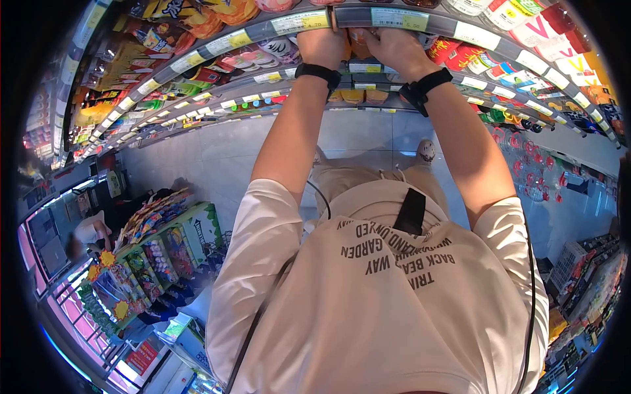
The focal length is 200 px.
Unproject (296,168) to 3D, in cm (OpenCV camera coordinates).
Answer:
(-4.4, -5.1, 30.4)

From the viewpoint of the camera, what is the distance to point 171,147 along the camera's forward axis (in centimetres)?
151.2

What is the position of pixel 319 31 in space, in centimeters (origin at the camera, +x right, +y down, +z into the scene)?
(-0.9, -27.7, 24.0)

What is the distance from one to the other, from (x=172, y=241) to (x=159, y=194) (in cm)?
46.0

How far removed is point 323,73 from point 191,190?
190.7cm

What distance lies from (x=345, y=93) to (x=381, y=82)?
259 millimetres

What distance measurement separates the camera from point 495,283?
0.155 metres

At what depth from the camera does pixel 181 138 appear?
145.5 cm

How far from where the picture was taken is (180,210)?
144.5 centimetres

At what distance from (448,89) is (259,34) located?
0.984 feet

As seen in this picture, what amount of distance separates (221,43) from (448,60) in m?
0.509

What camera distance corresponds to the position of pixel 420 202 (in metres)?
0.347

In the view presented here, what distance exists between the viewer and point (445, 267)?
214 mm

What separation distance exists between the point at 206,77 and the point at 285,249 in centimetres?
53.3

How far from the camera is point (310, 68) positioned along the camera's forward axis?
0.909 ft

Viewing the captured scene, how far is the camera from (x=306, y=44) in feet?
0.860

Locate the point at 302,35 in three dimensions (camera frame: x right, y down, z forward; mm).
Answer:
(-40, -284, 257)

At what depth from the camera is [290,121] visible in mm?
288
